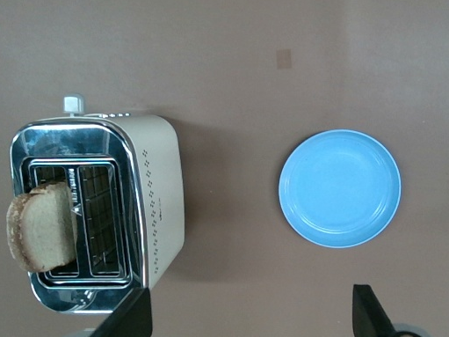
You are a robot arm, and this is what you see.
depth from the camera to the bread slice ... 383 mm
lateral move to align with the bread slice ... 257 mm left
